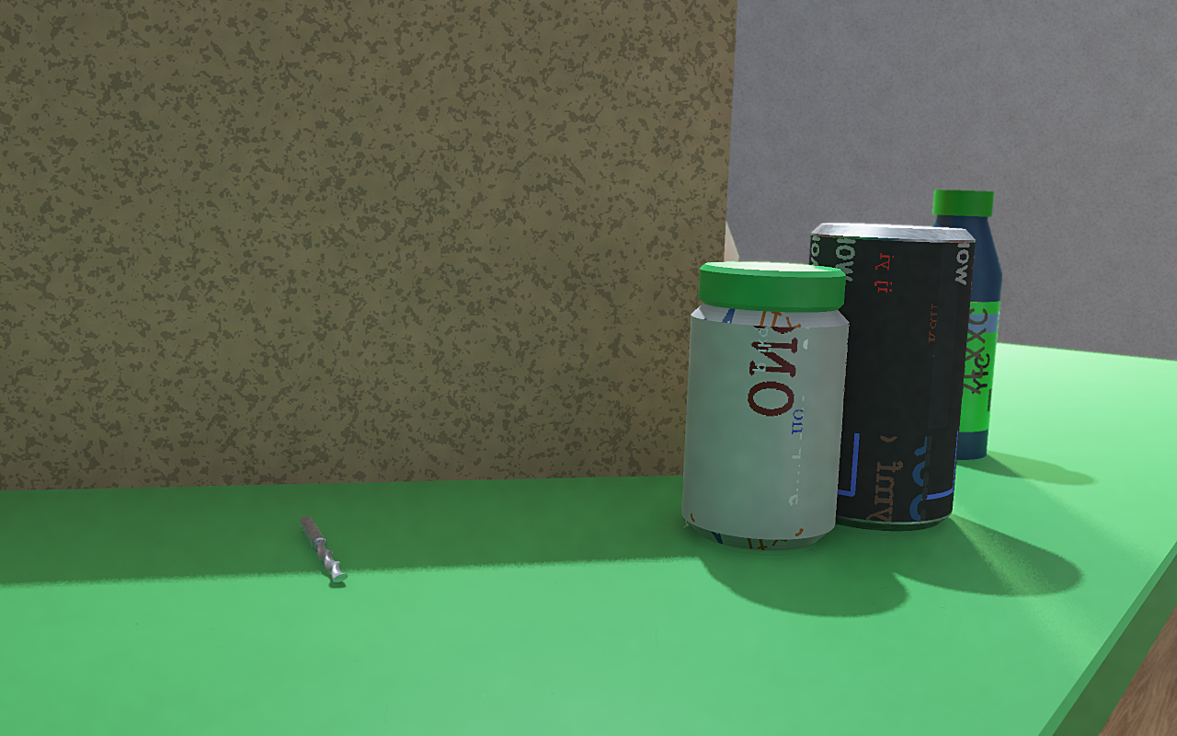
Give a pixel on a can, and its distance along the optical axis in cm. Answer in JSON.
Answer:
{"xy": [899, 369], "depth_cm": 44.9}

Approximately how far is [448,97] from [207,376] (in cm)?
15.8

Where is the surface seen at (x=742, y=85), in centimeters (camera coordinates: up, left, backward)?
(123.2, -67.1, -496.7)

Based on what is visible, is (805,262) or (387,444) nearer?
(387,444)

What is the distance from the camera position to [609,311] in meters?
0.523

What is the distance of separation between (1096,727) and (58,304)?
0.415 meters

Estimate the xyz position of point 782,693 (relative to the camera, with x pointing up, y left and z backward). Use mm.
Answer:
(-87, -52, -306)

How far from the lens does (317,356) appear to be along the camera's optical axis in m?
0.497

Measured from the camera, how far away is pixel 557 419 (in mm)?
526

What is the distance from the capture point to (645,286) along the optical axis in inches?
20.68

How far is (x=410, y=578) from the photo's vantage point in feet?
1.268

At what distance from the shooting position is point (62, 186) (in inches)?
18.23

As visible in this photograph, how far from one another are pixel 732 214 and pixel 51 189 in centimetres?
472.2

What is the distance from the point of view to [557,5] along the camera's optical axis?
0.497 m

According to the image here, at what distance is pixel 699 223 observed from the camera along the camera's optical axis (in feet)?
1.728

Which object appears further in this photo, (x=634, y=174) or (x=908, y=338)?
(x=634, y=174)

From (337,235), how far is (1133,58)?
12.238 feet
